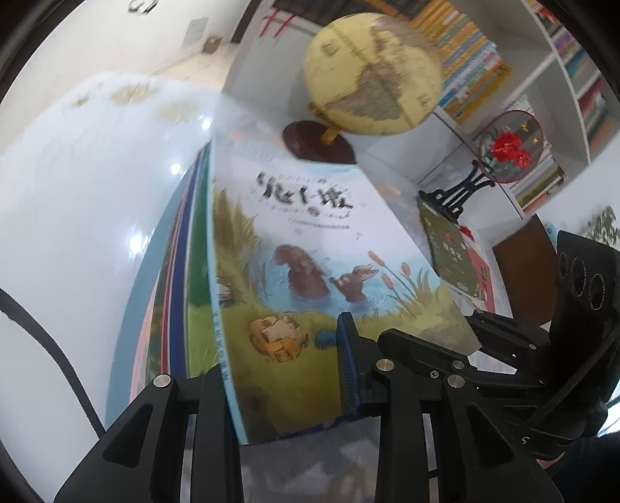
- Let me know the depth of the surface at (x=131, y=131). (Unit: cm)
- 21.5 centimetres, roughly.
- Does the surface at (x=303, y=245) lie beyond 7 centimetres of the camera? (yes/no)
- Yes.
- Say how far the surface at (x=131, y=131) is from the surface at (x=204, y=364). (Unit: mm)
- roughly 303 millimetres
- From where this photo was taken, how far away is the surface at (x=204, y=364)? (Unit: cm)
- 10.7 centimetres or so.
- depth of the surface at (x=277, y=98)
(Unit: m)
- It's about 0.370 metres away.
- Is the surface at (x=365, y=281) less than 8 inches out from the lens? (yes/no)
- Yes.
